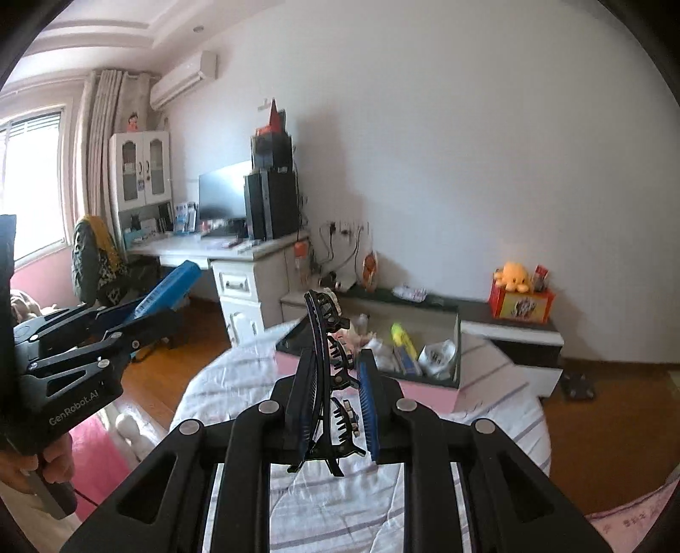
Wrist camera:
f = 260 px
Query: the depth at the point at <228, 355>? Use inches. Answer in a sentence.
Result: The camera is separated from the point at <228, 355> by 17.7 in.
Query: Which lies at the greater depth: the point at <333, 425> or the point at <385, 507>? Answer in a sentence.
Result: Of the pair the point at <333, 425> and the point at <385, 507>, the one farther out is the point at <385, 507>.
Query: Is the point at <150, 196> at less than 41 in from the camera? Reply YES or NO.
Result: NO.
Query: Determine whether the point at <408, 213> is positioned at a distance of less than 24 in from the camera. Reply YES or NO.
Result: NO.
